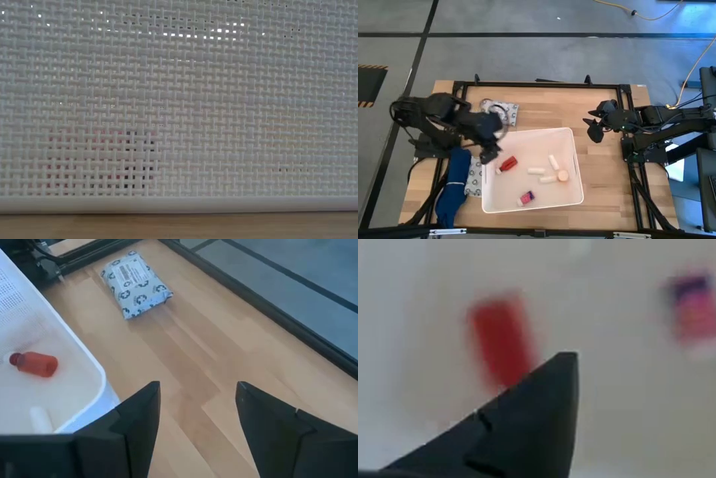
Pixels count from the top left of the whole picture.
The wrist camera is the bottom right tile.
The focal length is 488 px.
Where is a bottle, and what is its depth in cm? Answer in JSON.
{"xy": [501, 334], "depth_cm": 40.9}
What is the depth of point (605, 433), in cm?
44.6
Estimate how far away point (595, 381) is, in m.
0.450
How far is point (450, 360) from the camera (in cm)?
41.6
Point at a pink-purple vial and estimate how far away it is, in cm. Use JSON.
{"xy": [692, 305], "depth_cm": 48.0}
